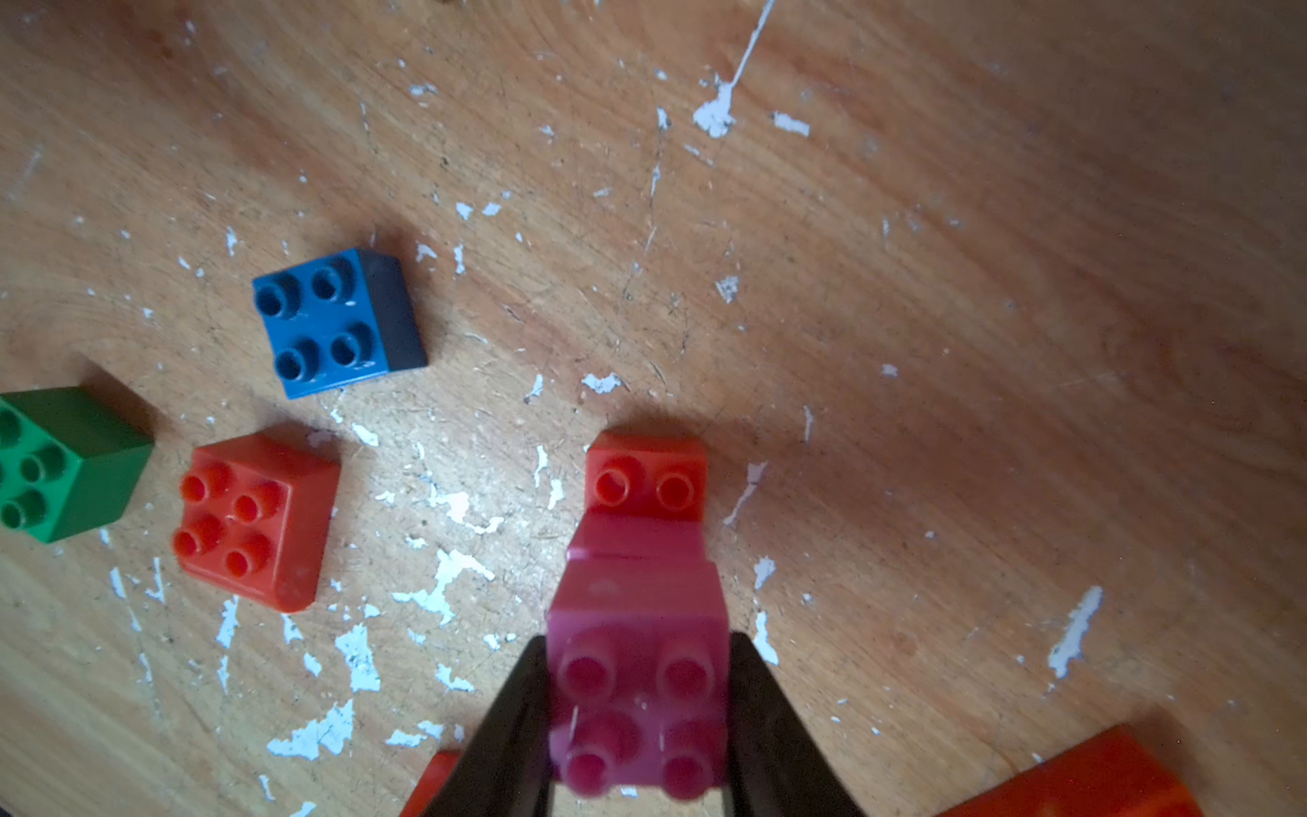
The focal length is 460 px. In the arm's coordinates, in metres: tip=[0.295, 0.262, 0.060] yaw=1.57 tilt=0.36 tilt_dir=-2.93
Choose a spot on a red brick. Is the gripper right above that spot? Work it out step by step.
Red brick: pixel (644, 481)
Going straight down, the gripper lands at: (642, 660)
Error right in the image ~ -0.002 m
Error up in the image ~ 0.028 m
Image right, in the arm's axes = (cos(yaw), sin(yaw)) = (cos(1.57), sin(1.57)) = (0.001, 1.000)
Image up, in the arm's axes = (-sin(yaw), cos(yaw)) = (-1.000, 0.001)
Move = error right * image right + error up * image up = -0.002 * (0.001, 1.000) + 0.028 * (-1.000, 0.001) = (-0.028, -0.002) m
Target = tip + move = (0.295, 0.262) + (-0.028, -0.002) = (0.267, 0.260) m
Length of the move = sqrt((-0.028)**2 + (-0.002)**2) = 0.028 m
Lined up (within 0.02 m)? 0.028 >= 0.02, so no
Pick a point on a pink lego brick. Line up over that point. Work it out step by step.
Pink lego brick: pixel (638, 706)
Going straight down, the gripper lands at: (642, 660)
Error right in the image ~ 0.001 m
Error up in the image ~ 0.007 m, ignoring height (the point only appears below the landing spot because of the viewpoint)
Image right, in the arm's axes = (cos(yaw), sin(yaw)) = (cos(1.57), sin(1.57)) = (0.001, 1.000)
Image up, in the arm's axes = (-sin(yaw), cos(yaw)) = (-1.000, 0.001)
Move = error right * image right + error up * image up = 0.001 * (0.001, 1.000) + 0.007 * (-1.000, 0.001) = (-0.007, 0.001) m
Target = tip + move = (0.295, 0.262) + (-0.007, 0.001) = (0.288, 0.263) m
Length of the move = sqrt((-0.007)**2 + 0.001**2) = 0.007 m
Lined up before the move (within 0.02 m)? 0.007 < 0.02, so yes
